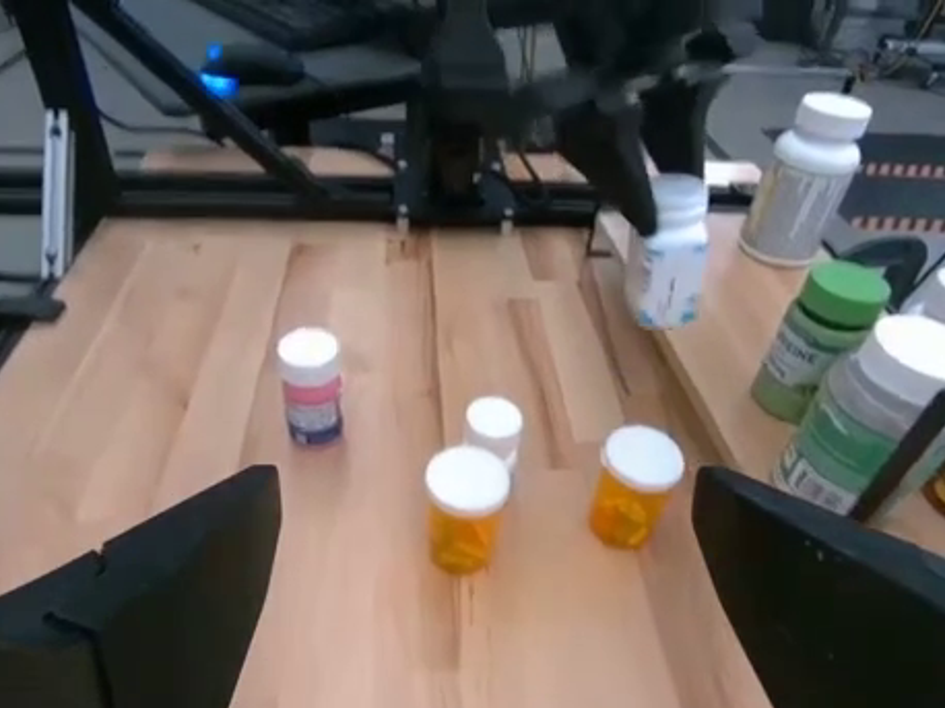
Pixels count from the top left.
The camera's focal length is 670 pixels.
After mirroring the image left-to-right, which would appear higher, the white-capped orange medicine bottle located at (640, 473) or the green bottle located at (834, 312)?
[1] the white-capped orange medicine bottle
[2] the green bottle
[2] the green bottle
To put the green bottle located at (834, 312) at the image centre by sliding the object itself, should it move left or right?
[1] right
[2] left
[2] left
Does dragging the green bottle located at (834, 312) leftward take it away from the middle of the image?
[1] yes
[2] no
[2] no
